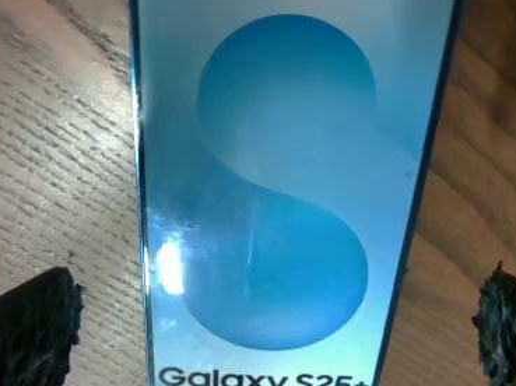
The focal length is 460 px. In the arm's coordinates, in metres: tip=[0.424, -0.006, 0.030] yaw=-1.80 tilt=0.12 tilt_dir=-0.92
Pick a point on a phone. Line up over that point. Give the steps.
Phone: pixel (287, 150)
Going straight down, the gripper lands at: (272, 221)
Error right in the picture ≈ 0.003 m
Error up in the picture ≈ 0.021 m
Picture right, in the arm's axes = (cos(yaw), sin(yaw)) = (cos(-1.80), sin(-1.80)) = (-0.227, -0.974)
Picture up, in the arm's axes = (-sin(yaw), cos(yaw)) = (0.974, -0.227)
Move = error right * picture right + error up * picture up = 0.003 * (-0.227, -0.974) + 0.021 * (0.974, -0.227) = (0.020, -0.008) m
New position = tip + move = (0.424, -0.006) + (0.020, -0.008) = (0.444, -0.014) m
Length of the move = sqrt(0.020^2 + (-0.008)^2) = 0.022 m
Already lined up (within 0.02 m)? 0.022 >= 0.02, so no
